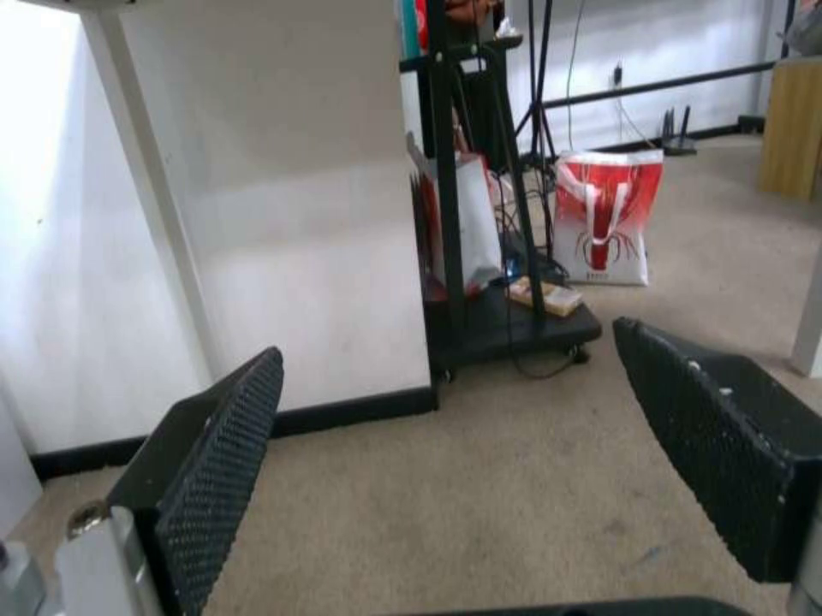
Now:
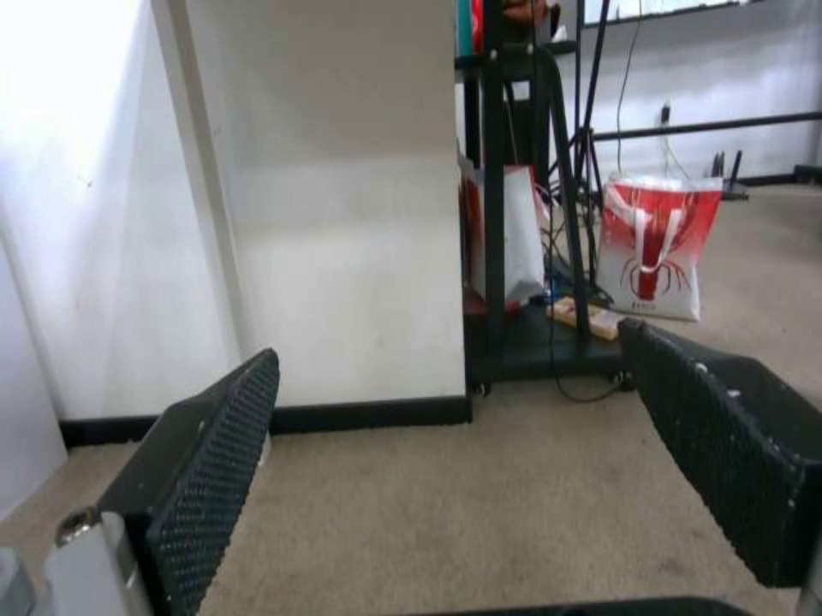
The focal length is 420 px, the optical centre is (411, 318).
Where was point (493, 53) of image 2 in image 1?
[438, 55]
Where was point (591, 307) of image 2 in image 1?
[545, 286]
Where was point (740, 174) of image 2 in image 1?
[689, 129]
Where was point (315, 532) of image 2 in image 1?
[294, 535]
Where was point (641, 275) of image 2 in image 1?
[593, 247]
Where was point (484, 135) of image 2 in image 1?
[434, 135]
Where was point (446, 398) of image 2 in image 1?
[412, 390]
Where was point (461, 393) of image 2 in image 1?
[427, 383]
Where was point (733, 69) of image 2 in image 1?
[679, 27]
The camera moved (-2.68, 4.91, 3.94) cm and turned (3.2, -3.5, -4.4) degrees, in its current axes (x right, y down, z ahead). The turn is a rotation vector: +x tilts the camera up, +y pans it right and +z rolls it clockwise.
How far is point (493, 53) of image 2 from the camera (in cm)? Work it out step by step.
Match in image 1: (438, 55)
Lens distortion: small, but non-square pixels can throw off triangulation
Depth ≈ 83.5 cm
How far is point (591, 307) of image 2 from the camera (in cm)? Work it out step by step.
Match in image 1: (545, 286)
Lens distortion: small
With the camera's turn undone = (545, 286) rotated by (-3.2, 3.5, 4.4) degrees = (575, 321)
Parallax in x = 575 - 591 = -16 px
Pixels from centre = 575 - 411 = 164 px
Depth = (focal length * move right - pixels from centre * move ahead) / parallax = (420 * (-2.68) - 164 * 3.94) / (-16) = (-1125.6 - 646.16) / (-16) = -1771.76 / (-16) = 110.7 cm
